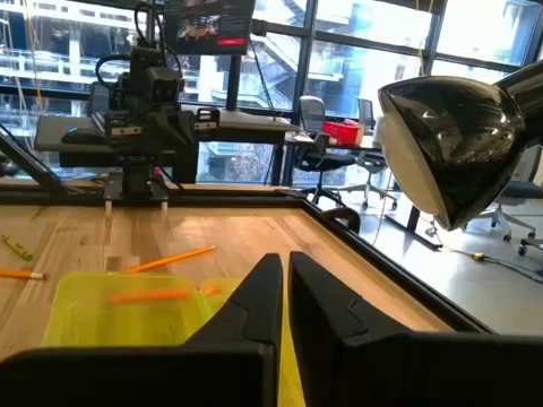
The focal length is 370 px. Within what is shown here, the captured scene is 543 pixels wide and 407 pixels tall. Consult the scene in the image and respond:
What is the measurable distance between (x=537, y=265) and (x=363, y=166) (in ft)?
5.384

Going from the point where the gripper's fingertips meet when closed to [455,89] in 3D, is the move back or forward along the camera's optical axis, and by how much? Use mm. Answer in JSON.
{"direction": "forward", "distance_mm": 162}

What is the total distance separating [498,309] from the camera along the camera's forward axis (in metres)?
2.376

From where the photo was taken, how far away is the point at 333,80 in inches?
144.43

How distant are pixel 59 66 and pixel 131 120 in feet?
9.433

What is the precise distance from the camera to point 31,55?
2695mm

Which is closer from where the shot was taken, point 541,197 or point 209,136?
point 209,136

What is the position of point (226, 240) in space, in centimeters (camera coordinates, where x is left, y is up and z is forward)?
(7.8, -6.3, 62.8)

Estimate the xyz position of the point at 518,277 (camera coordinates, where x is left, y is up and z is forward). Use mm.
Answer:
(-1883, -568, 2914)

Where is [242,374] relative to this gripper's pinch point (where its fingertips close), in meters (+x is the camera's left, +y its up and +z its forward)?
(0.006, 0.003, -0.074)

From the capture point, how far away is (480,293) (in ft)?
8.352

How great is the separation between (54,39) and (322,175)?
104.00 inches

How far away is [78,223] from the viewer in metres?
0.607

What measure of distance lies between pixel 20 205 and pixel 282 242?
48.9 centimetres

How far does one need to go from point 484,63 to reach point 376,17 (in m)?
1.412

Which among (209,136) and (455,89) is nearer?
(455,89)

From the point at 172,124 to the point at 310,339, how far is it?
53.6cm

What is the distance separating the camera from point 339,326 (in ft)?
0.207

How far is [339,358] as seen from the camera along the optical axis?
0.058 m

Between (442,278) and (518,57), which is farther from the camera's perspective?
(518,57)

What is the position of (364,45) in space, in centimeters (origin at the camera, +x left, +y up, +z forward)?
(-90.3, 153.9, 364.1)

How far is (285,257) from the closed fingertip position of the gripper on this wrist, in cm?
49.2

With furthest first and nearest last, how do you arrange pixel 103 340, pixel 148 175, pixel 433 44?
pixel 433 44 > pixel 148 175 > pixel 103 340

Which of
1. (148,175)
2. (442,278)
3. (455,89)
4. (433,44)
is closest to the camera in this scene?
(455,89)

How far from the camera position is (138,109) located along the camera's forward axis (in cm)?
54.8

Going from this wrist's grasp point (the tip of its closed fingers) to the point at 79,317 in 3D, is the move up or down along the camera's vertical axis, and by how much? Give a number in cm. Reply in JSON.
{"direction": "down", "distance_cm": 9.7}

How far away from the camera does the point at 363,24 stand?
11.814 ft
